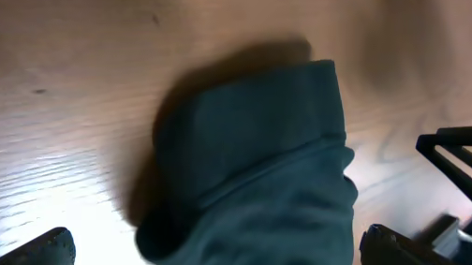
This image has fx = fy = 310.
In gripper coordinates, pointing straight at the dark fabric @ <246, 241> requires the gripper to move down.
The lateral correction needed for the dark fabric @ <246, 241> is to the right.
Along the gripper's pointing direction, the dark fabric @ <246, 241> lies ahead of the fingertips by 8.4 cm.
